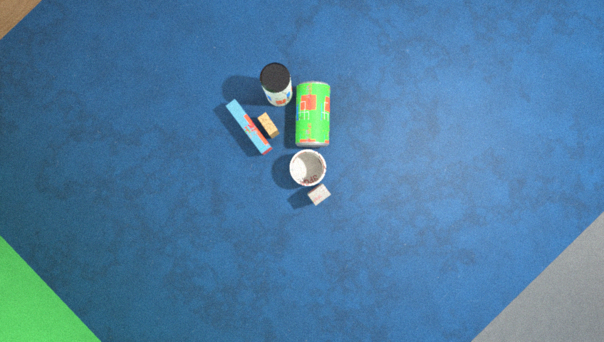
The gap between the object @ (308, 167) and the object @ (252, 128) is 4.8 cm.
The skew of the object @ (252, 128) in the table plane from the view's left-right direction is 53°.
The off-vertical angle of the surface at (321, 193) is 90°.
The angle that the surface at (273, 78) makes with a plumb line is 90°.
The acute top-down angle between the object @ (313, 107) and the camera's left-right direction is 89°.
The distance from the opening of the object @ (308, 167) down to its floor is 6.3 cm.
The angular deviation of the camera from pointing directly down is 1°.
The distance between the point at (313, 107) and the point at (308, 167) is 12.8 cm.
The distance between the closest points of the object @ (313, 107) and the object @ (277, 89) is 0.9 cm.
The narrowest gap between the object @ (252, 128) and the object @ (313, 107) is 4.8 cm.
